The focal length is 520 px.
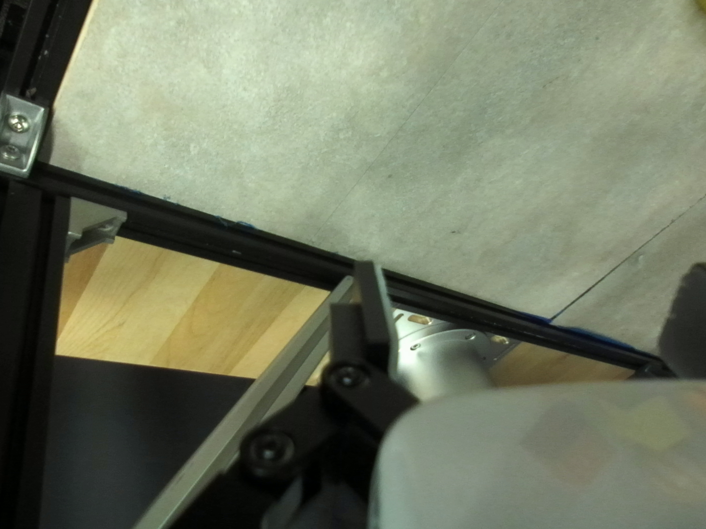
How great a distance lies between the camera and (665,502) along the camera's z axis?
67 millimetres

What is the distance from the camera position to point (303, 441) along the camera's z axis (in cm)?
9.7

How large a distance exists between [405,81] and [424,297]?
0.18 m

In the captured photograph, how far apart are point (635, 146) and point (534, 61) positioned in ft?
0.43

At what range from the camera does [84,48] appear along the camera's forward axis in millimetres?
217

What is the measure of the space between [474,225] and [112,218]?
25.4cm

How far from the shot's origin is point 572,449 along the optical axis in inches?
2.89

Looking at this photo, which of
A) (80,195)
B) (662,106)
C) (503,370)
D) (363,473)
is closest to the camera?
(363,473)

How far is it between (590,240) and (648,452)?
0.42 m

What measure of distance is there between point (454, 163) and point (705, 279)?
0.694 feet

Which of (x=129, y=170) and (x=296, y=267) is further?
(x=296, y=267)

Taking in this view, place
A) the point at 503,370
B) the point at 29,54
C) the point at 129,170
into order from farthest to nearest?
the point at 503,370 > the point at 129,170 > the point at 29,54

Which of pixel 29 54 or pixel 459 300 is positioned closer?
pixel 29 54

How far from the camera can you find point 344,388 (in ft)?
0.34

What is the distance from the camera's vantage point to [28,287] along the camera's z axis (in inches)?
7.63

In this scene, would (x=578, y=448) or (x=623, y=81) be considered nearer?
(x=578, y=448)

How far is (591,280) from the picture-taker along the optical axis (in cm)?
51.2

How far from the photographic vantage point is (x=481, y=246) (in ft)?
1.37

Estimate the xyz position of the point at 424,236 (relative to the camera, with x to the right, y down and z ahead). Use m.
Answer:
(0.051, -0.020, 0.385)

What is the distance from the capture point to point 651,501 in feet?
0.22

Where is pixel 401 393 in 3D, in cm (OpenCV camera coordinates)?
(0.9, 2.5, 10.1)

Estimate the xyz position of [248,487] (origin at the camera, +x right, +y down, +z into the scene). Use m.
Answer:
(-0.018, 0.039, 0.090)

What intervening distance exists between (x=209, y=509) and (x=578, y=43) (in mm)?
316
